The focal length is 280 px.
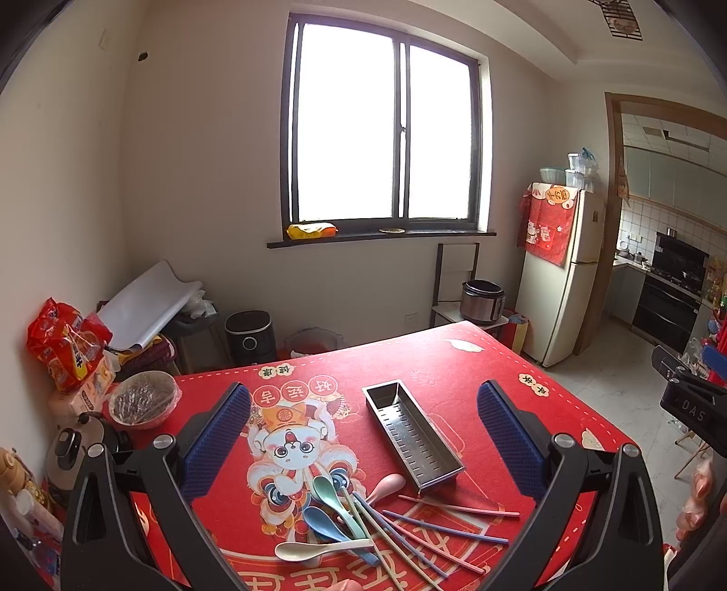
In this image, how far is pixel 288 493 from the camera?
0.398 metres

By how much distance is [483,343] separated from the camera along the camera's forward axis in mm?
865

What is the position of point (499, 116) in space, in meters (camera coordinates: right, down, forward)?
(1.013, -1.361, 1.532)

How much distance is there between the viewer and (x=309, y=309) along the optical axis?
1.518 metres

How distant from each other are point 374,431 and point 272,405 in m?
0.244

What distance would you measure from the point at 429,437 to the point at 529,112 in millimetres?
2471

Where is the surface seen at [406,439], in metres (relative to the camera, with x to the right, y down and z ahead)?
(0.093, 0.283, 0.525)

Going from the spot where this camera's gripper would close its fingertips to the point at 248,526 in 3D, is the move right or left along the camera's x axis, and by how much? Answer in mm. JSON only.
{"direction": "left", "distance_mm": 186}

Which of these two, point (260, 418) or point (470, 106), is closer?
point (260, 418)

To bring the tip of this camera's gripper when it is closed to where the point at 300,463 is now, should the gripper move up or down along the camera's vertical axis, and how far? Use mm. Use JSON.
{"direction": "down", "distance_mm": 272}

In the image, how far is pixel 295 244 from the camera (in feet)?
4.423

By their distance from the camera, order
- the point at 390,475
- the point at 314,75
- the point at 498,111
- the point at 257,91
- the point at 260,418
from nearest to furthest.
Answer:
the point at 390,475 < the point at 260,418 < the point at 257,91 < the point at 314,75 < the point at 498,111

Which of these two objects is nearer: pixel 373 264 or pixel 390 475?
pixel 390 475

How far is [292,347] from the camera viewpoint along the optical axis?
4.856 feet

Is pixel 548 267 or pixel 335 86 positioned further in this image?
pixel 548 267

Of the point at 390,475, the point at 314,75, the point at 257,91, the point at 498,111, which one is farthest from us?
the point at 498,111

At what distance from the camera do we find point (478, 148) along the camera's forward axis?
169.8 centimetres

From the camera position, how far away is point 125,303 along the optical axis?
2.623 ft

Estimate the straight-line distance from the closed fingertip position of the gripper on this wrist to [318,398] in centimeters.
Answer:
55.5

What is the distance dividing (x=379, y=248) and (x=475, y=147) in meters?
1.113

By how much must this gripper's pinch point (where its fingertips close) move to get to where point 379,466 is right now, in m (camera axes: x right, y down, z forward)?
(0.034, 0.275, 0.334)

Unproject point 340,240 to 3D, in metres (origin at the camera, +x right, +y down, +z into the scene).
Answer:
(-0.110, -0.322, 1.435)

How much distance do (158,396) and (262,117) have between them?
4.129 ft

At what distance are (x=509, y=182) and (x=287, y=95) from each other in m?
1.647

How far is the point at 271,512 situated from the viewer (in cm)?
35.8

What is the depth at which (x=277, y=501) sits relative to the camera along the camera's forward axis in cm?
38.1

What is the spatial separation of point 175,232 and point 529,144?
2.534 meters
